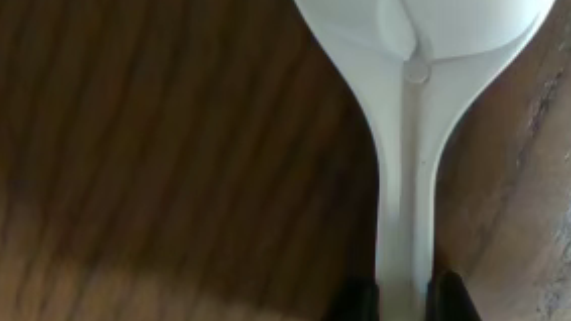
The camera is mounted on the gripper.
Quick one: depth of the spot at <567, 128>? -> The spot at <567, 128> sits about 80 mm away.
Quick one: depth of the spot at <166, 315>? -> The spot at <166, 315> sits about 107 mm away.
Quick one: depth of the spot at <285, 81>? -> The spot at <285, 81> sits about 87 mm away.
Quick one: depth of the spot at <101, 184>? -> The spot at <101, 184> sits about 100 mm away.
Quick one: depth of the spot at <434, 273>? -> The spot at <434, 273> sits about 93 mm away.
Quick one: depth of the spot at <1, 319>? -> The spot at <1, 319> sits about 114 mm away.
